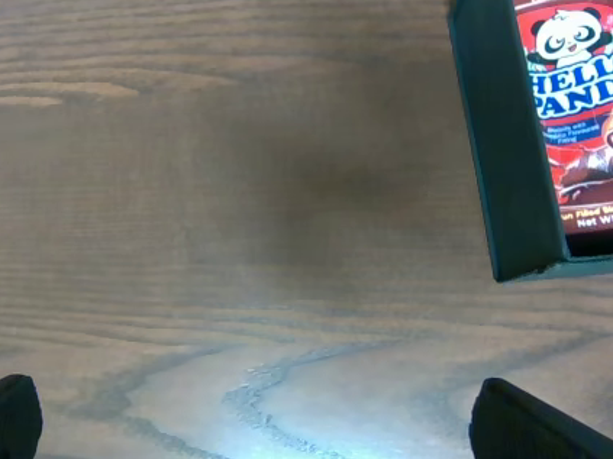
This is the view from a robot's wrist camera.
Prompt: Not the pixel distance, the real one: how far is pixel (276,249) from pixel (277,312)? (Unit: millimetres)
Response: 40 millimetres

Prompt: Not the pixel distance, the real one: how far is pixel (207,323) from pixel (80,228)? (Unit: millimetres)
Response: 114 millimetres

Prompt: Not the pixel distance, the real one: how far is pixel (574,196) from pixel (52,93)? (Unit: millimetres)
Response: 346 millimetres

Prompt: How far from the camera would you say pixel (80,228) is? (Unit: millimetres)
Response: 313 millimetres

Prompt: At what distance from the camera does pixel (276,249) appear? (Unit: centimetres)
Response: 30.4 centimetres

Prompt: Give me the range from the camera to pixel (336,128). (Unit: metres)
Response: 0.319 metres

